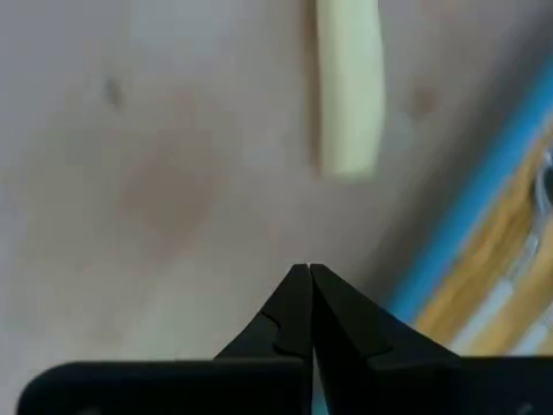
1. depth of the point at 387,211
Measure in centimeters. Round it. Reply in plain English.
The z-distance from the camera to the point at 387,211 is 14 cm.
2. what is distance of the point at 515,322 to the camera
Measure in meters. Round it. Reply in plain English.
The point at 515,322 is at a depth of 0.15 m.
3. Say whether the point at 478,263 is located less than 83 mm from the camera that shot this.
no
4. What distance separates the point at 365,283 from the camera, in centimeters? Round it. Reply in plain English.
The estimated depth of the point at 365,283 from the camera is 14 cm.
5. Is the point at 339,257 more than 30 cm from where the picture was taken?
no
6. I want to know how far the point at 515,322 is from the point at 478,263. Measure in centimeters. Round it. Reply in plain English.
The Euclidean distance from the point at 515,322 to the point at 478,263 measures 4 cm.
